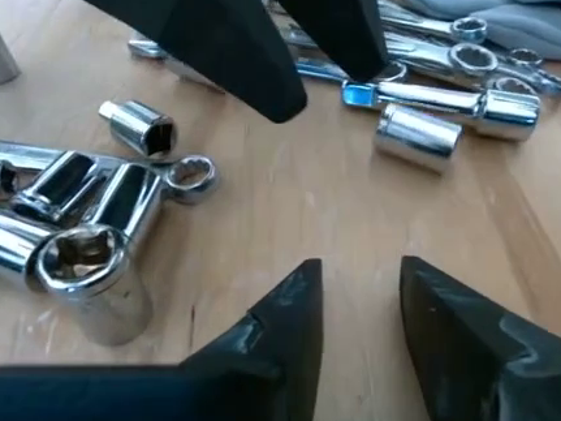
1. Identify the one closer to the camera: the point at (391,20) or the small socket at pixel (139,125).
small socket at pixel (139,125)
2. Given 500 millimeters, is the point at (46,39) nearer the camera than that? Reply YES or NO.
YES.
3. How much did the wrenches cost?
The photo can't tell me what they cost.
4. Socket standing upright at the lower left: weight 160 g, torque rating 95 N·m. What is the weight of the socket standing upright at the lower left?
160 g
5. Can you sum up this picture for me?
Shiny metal sockets and wrenches lie in groups on a wooden surface, with dark gripper fingers reaching into view.
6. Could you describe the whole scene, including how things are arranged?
A light wooden surface holds two clusters of shiny metal tools, one at the left and one toward the upper right. Sockets and wrenches are jumbled together in both, with mostly bare wood between them. Dark gripper fingers come in from the top and bottom edges, and some grey material shows in the top right corner.
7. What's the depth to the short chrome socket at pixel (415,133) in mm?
136
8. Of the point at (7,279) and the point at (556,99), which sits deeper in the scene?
point at (556,99)
